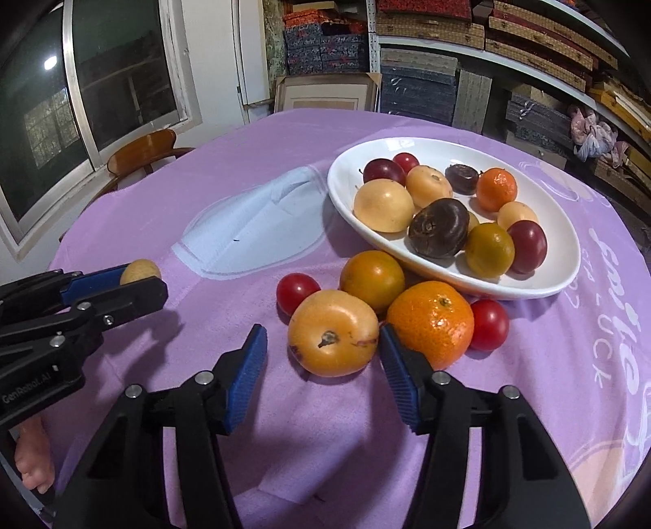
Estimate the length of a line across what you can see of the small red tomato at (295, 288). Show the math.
Physical size: about 2.5 cm
Edges: (278, 304), (309, 276)
Size in the image = sqrt((309 - 278)^2 + (304 - 276)^2) = 42 px
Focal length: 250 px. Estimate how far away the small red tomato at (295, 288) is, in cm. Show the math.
Depth = focal length * physical size / size in the image = 250 * 2.5 / 42 = 14.9 cm
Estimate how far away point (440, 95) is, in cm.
91.3
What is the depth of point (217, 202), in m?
0.269
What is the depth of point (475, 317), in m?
0.118
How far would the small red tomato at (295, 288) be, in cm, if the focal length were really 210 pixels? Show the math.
Depth = focal length * physical size / size in the image = 210 * 2.5 / 42 = 12.5 cm
